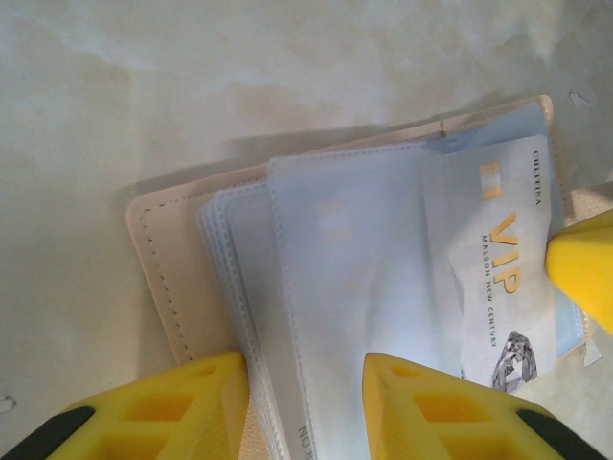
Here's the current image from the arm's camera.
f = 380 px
### I'd like to know the distance between the spot at [31, 268] and the spot at [330, 160]. Report lengths in inches. Number only.
2.8

### What's the depth to the spot at [336, 50]? Report lengths in inches. Number only.
4.4

### Between the spot at [222, 405] and the spot at [483, 40], how far is it? Report lengths in inches. Number only.
6.0

### Which is farther from the spot the photo was taken from, the spot at [222, 405] or the spot at [267, 43]?
spot at [267, 43]

### Which one is closer to the lens, the spot at [483, 40] or the spot at [31, 268], in this image?
spot at [31, 268]

### What's the camera depth reading for the spot at [340, 313]? Report lengths in inches. Number only.
3.8

### How far from the camera would you say the spot at [330, 160] is? Report lengths in inches. Number only.
3.8

### The spot at [267, 43] to the spot at [336, 50], how far? Report lengths in inches. Number only.
0.9

